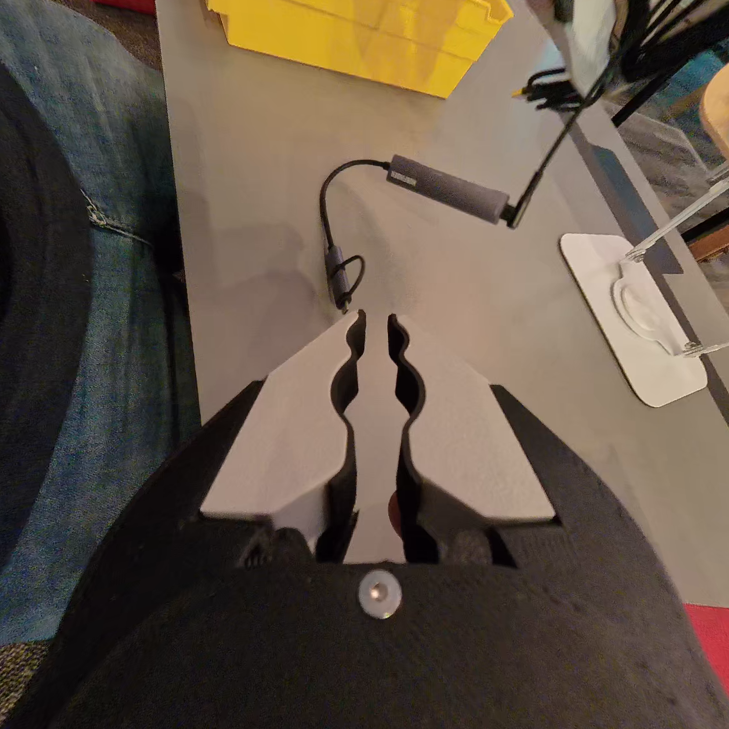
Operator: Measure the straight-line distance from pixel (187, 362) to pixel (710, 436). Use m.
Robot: 0.552 metres
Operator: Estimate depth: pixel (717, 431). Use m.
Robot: 0.406 metres
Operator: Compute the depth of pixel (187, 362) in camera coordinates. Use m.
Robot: 0.265 metres
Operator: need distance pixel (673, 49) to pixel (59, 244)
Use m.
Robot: 0.355 metres
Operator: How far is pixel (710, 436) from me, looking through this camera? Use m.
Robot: 0.397 metres
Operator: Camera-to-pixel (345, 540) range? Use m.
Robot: 0.214 metres
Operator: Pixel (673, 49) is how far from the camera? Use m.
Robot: 0.163 metres
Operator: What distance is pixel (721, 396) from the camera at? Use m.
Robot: 0.440 metres
